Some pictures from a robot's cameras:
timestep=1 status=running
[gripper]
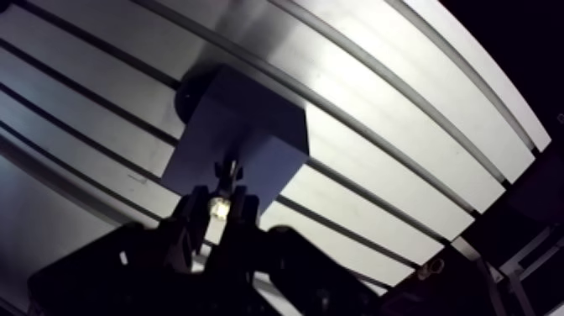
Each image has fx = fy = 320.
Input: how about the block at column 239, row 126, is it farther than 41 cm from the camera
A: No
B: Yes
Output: A
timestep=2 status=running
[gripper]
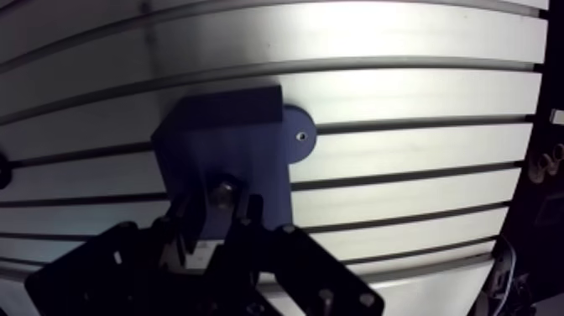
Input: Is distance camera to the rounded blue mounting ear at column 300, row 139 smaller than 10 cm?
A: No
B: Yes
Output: A
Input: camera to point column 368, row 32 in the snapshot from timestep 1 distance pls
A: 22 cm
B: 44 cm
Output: A
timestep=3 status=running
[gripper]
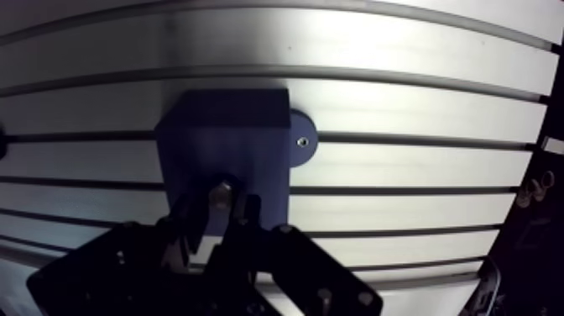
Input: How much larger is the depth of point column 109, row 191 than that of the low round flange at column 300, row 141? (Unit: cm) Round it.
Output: 4 cm
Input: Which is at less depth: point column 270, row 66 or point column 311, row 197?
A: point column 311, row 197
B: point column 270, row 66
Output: B
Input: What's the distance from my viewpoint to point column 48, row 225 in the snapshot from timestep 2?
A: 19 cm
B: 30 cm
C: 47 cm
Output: B
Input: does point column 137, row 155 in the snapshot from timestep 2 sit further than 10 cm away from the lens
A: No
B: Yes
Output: B
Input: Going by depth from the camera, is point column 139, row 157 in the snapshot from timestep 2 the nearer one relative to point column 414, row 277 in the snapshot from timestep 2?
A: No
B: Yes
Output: B
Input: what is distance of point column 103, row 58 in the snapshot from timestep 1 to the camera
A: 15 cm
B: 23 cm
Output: B
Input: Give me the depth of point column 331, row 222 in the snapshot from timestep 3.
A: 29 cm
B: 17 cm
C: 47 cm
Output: A
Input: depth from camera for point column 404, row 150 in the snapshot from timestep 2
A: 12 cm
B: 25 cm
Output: B
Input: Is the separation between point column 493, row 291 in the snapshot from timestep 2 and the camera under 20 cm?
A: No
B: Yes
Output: A
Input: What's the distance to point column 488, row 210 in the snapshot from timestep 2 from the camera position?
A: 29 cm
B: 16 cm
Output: A
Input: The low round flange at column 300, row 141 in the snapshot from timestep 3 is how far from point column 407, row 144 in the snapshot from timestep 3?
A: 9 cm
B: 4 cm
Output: A
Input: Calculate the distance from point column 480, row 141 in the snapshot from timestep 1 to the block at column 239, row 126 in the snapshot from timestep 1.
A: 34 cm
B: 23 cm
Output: B
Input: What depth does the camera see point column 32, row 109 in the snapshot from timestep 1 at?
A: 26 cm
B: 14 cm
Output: A
